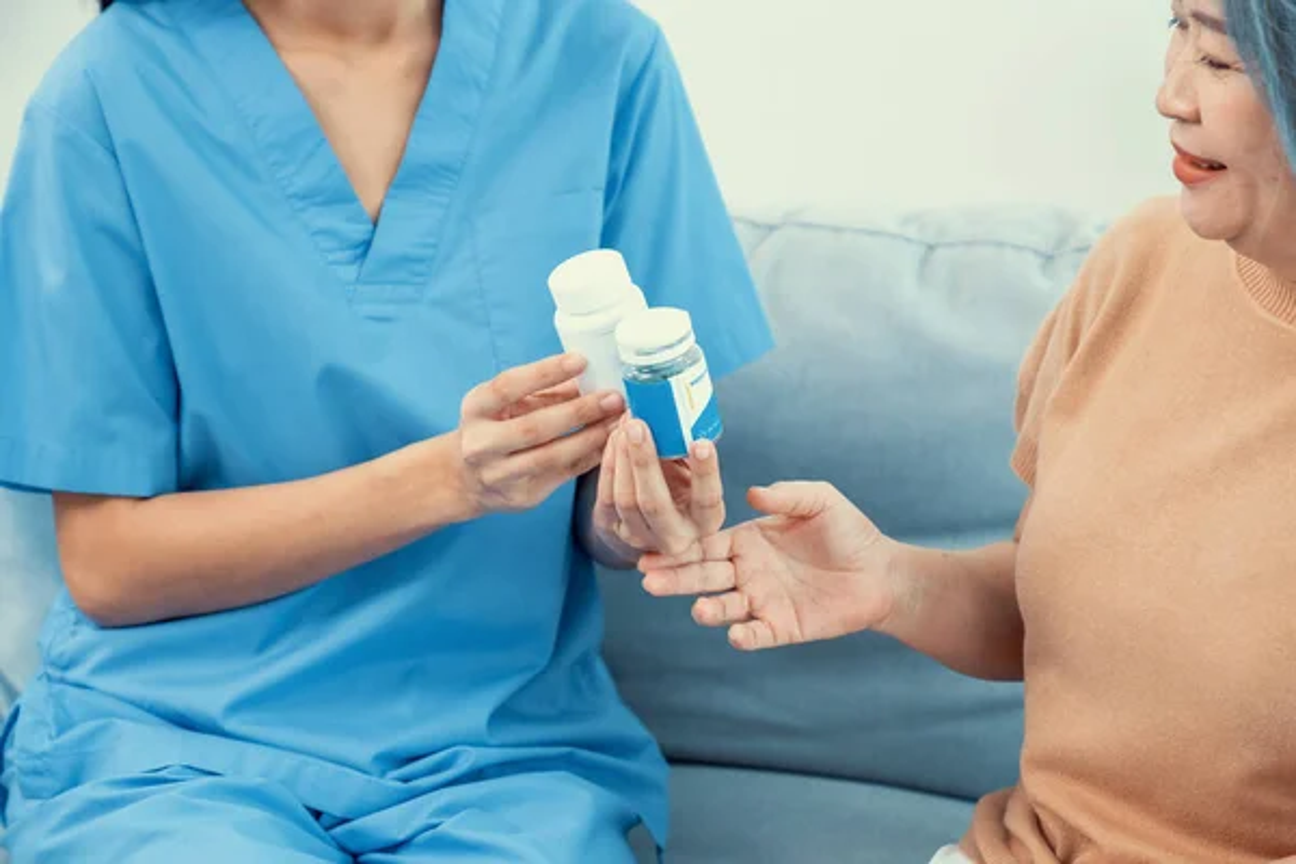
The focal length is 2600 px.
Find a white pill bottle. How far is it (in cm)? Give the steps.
Location: (595, 312)
Endpoints: (590, 251), (599, 389)
Apparent span = sqrt((599 - 590)**2 + (389 - 251)**2) = 138 px
Real span ~ 8.2 cm
Depth = focal length * real span / apparent span = 2600 * 8.2 / 138 = 154.5 cm
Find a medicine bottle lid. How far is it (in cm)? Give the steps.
Location: (590, 281)
Endpoints: (551, 292), (629, 271)
Apparent span = sqrt((629 - 551)**2 + (292 - 271)**2) = 81 px
Real span ~ 4.7 cm
Depth = focal length * real span / apparent span = 2600 * 4.7 / 81 = 150.9 cm
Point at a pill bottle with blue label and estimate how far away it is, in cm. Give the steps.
Location: (668, 379)
Endpoints: (646, 309), (687, 454)
Apparent span = sqrt((687 - 646)**2 + (454 - 309)**2) = 151 px
Real span ~ 8.7 cm
Depth = focal length * real span / apparent span = 2600 * 8.7 / 151 = 149.8 cm
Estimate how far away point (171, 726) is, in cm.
173.6
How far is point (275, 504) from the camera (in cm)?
169.9
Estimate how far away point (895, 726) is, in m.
2.03
